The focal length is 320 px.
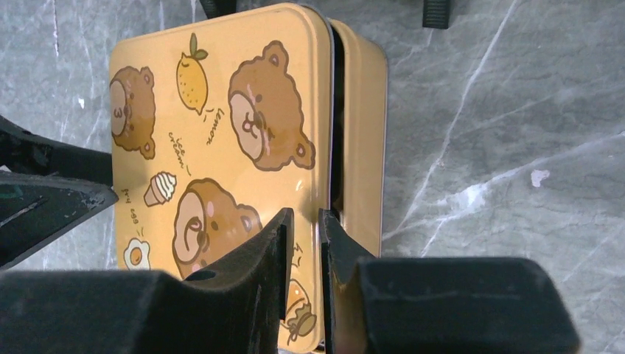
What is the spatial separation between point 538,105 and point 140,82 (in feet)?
0.771

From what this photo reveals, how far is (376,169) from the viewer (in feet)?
0.624

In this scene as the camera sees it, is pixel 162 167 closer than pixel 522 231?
No

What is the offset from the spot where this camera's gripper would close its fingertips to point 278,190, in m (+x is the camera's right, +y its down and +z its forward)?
(-0.014, -0.011, 0.012)

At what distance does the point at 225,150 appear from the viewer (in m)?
0.177

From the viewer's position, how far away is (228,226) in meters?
0.185

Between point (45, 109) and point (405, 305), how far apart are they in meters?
0.526

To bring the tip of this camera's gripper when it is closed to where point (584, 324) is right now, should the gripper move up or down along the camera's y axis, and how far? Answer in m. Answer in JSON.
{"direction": "down", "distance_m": 0.060}

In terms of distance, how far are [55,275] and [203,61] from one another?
0.162 metres

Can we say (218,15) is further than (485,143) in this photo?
Yes

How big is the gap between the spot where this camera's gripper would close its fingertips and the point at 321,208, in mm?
8

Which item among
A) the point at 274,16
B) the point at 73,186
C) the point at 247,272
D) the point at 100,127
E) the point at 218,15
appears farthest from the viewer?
the point at 100,127

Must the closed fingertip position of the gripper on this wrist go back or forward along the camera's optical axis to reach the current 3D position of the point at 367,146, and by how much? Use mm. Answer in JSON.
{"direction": "forward", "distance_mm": 23}

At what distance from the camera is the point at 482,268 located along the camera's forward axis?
0.114 ft

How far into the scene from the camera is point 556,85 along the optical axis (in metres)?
0.155

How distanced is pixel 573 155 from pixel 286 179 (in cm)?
14.3

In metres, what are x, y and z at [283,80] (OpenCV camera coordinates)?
(-0.016, -0.044, 0.148)

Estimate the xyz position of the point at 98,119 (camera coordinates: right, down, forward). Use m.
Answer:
(-0.243, -0.062, 0.351)

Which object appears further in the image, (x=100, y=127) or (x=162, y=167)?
(x=100, y=127)

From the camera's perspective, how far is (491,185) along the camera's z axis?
0.579ft

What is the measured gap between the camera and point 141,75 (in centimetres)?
20.7

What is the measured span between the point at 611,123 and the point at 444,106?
0.246ft

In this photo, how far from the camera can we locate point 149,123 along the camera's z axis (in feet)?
0.687

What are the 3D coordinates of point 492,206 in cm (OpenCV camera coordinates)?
(9.8, 1.8, 17.8)

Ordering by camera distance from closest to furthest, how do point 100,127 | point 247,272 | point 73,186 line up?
point 247,272, point 73,186, point 100,127

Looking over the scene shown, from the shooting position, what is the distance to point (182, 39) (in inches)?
7.17

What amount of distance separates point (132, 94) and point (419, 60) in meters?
0.188
